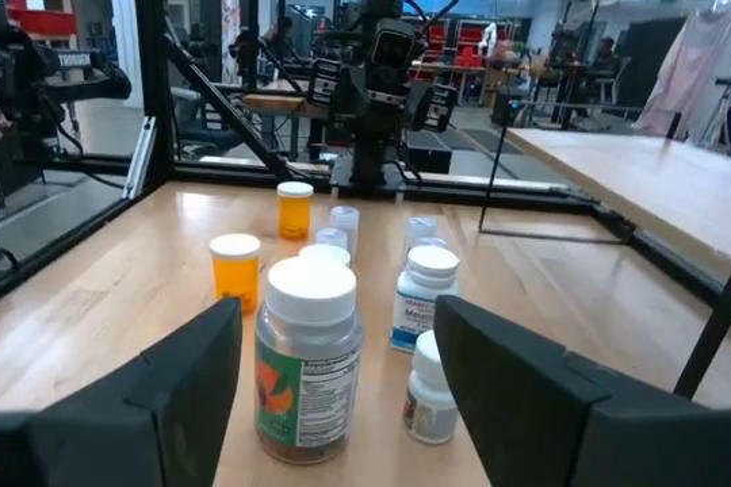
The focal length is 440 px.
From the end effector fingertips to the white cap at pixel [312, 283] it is 12.9 cm.
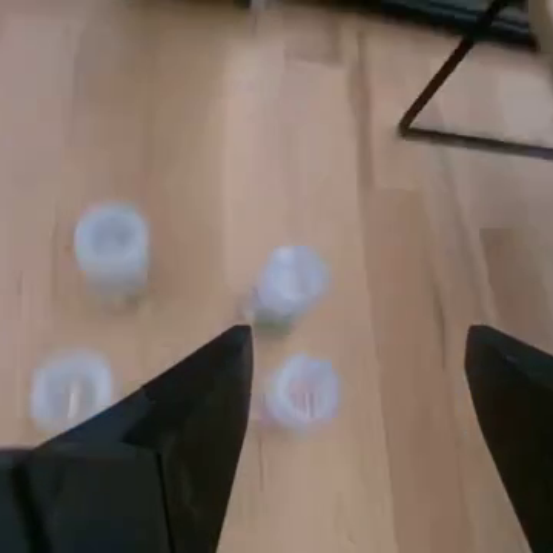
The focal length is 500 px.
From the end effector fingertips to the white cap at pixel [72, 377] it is 13.2 cm.
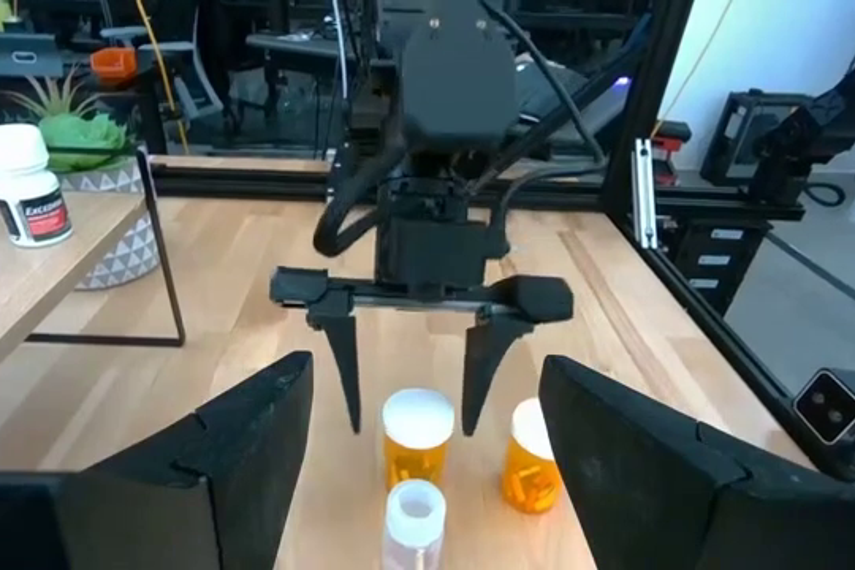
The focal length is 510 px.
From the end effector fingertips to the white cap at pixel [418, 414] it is 22.5 cm.
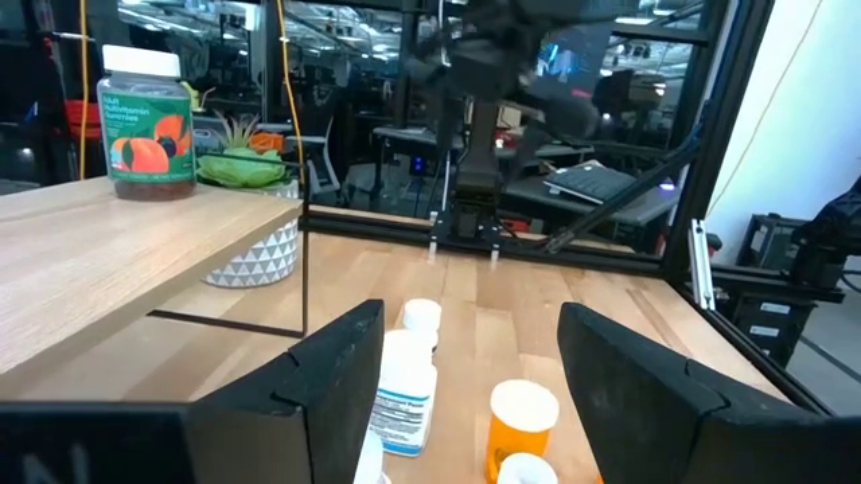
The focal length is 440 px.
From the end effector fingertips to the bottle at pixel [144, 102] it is 34.2 cm.
